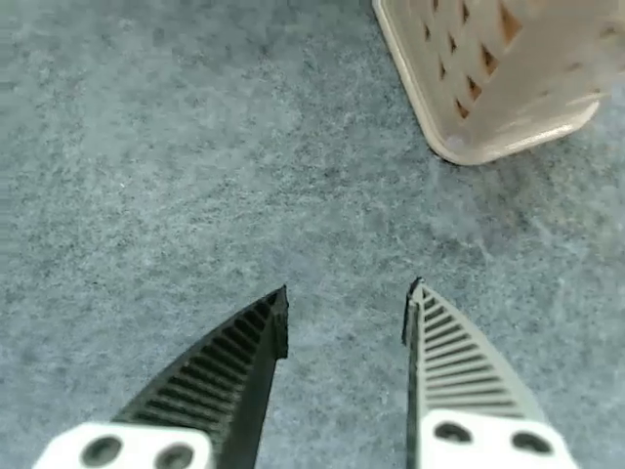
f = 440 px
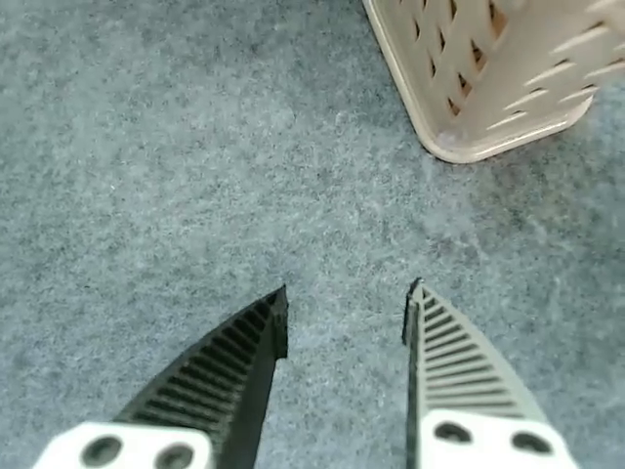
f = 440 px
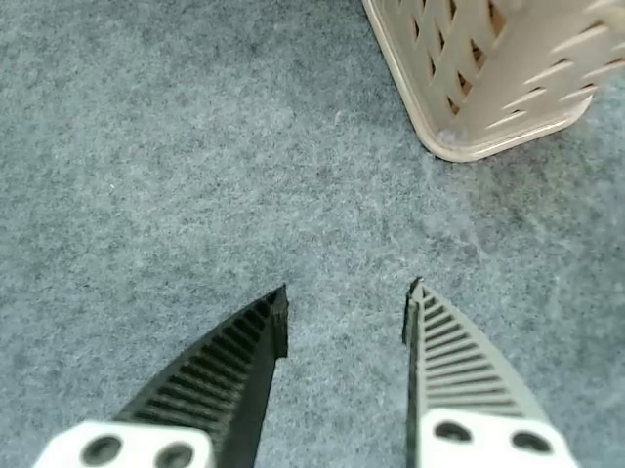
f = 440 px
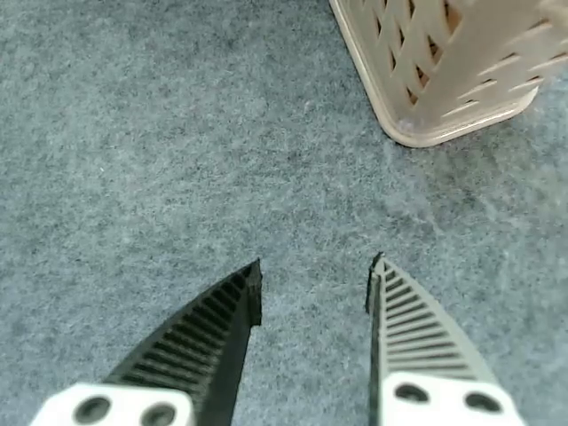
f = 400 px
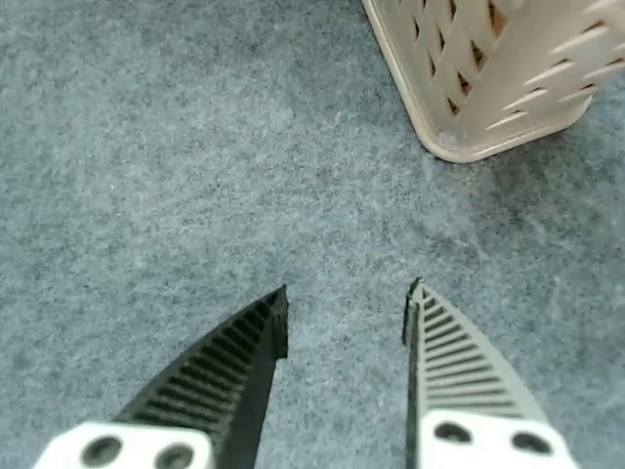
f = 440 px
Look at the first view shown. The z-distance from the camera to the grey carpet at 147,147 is 191 millimeters.
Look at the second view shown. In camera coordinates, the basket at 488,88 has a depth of 125 millimeters.
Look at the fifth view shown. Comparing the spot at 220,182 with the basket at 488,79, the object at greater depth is the spot at 220,182.
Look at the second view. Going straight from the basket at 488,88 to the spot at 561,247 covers 76 millimeters.
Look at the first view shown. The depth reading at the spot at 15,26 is 208 millimeters.
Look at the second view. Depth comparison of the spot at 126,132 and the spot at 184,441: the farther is the spot at 126,132.
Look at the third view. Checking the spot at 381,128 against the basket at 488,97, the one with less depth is the basket at 488,97.
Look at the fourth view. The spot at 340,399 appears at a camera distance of 161 millimeters.
